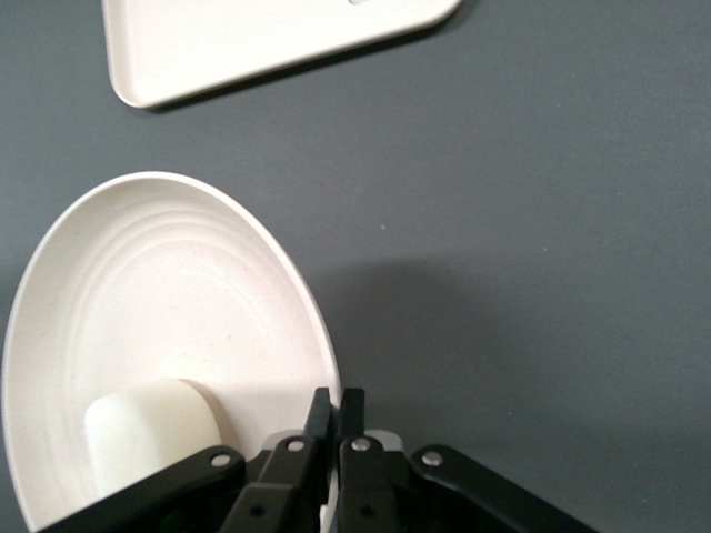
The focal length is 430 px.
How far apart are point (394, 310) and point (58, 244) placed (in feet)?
0.645

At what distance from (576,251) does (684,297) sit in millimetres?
63

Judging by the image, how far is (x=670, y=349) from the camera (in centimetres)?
24.8

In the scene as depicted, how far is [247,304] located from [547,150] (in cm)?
20.6

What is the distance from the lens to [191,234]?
186 millimetres

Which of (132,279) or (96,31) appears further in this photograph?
(96,31)

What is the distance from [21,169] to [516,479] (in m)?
0.509

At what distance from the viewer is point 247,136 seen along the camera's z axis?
1.095 ft

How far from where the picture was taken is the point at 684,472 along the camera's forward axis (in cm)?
24.7

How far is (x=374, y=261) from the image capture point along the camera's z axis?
0.302 m

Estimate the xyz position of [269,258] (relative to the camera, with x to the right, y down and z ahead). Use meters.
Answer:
(-0.034, -0.004, 0.166)

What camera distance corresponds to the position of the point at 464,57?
28.0 centimetres

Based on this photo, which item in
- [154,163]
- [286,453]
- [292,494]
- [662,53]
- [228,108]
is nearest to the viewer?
[292,494]

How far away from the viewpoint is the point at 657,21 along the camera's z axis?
24.7cm

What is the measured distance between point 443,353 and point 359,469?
0.620 ft

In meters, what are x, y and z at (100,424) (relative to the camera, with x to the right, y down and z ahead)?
(-0.101, 0.062, 0.167)

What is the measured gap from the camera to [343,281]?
0.310 metres

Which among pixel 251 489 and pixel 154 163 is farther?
pixel 154 163

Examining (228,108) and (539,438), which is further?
(228,108)

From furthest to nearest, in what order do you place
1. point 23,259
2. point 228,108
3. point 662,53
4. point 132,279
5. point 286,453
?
point 23,259, point 228,108, point 662,53, point 132,279, point 286,453

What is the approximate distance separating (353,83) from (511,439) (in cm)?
26.4

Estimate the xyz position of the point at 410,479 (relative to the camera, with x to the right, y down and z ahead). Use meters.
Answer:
(0.013, 0.054, 0.110)

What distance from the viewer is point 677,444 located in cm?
24.8
